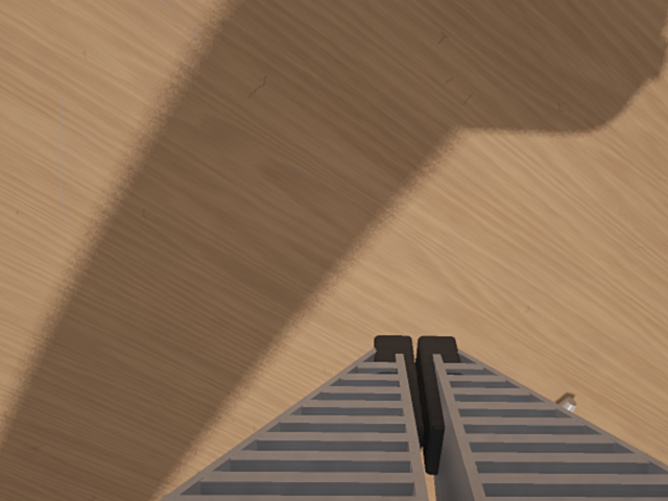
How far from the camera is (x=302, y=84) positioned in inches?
7.17

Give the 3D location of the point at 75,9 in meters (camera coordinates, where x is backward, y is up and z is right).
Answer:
(-0.175, 0.076, -0.081)

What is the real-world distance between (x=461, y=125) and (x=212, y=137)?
0.291ft

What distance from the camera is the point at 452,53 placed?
173mm

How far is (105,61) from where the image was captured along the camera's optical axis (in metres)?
0.183

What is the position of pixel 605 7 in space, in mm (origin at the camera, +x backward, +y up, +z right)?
(-162, 76, 85)

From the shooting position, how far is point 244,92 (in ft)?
0.607

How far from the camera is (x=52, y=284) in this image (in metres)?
0.234

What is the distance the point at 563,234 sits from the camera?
0.205 meters

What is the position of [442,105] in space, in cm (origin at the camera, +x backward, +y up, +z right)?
(-18.2, 5.0, 3.7)

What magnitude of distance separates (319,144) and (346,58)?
31mm

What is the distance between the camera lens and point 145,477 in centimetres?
30.1

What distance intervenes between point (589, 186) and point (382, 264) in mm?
84

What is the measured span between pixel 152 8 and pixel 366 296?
0.430 feet

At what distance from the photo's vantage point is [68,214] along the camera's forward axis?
21.5 cm

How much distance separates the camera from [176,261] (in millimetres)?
224
